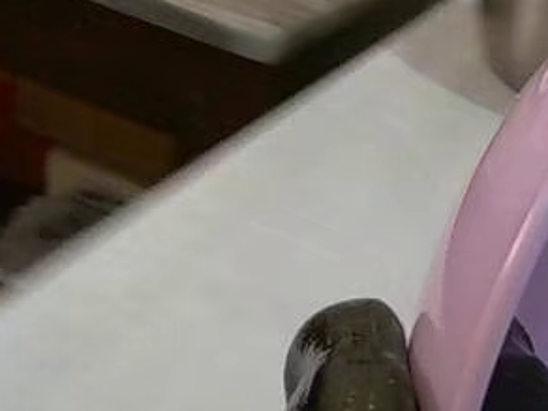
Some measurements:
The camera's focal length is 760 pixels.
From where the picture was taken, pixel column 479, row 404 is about 6 cm away.
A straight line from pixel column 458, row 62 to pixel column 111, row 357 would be 36 cm long.
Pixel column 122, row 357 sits 19 cm from the camera.
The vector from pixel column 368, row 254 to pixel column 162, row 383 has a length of 10 cm.
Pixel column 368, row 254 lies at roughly 26 cm from the camera.
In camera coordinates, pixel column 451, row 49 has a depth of 51 cm.
